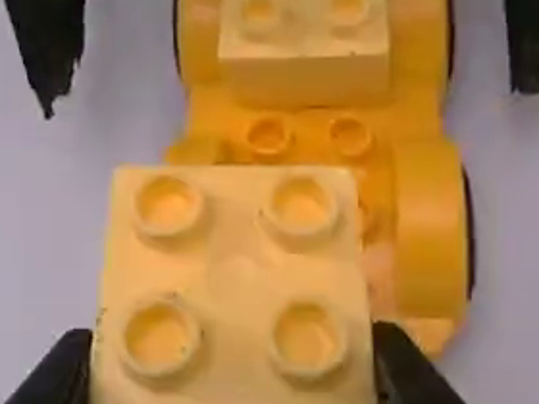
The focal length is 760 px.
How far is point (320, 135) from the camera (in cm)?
15.4
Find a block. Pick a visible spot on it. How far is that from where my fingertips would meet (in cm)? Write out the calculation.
Where the fingertips would meet: pixel (242, 370), depth ≈ 9.5 cm
Block: pixel (231, 387), depth ≈ 8.2 cm
Forward = object depth - fingertip depth = 8.2 - 9.5 = -1.3 cm
Right of the fingertips ≈ -0.1 cm
Down from the fingertips ≈ -0.3 cm
Straight-line distance = √(forward² + right² + down²) = √((-1.3)² + (-0.1)² + (-0.3)²) = 1.3 cm
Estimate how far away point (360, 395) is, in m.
0.082
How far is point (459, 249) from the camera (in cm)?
13.1
